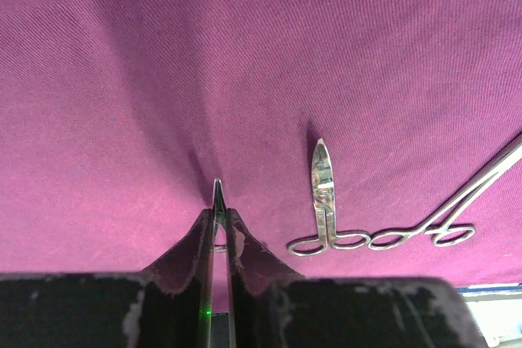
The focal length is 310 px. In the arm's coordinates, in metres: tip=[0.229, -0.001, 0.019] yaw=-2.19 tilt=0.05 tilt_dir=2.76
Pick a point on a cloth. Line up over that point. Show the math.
Cloth: pixel (95, 103)
Where the gripper would land: (218, 193)
Gap right in the image ≈ -0.041 m
Gap up in the image ≈ 0.061 m
Image right, in the arm's axes = (cos(yaw), sin(yaw)) = (cos(-2.19), sin(-2.19)) = (-0.580, -0.814)
Image up, in the arm's axes = (-sin(yaw), cos(yaw)) = (0.814, -0.580)
Move = gap right · image right + gap up · image up = -0.041 · (-0.580, -0.814) + 0.061 · (0.814, -0.580) = (0.073, -0.002) m
Target = tip + move = (0.229, -0.001) + (0.073, -0.002) = (0.302, -0.003) m
Distance to move = √(0.073² + (-0.002)²) = 0.073 m
Lined up before the move (within 0.02 m)? 0.073 ≥ 0.02, so no
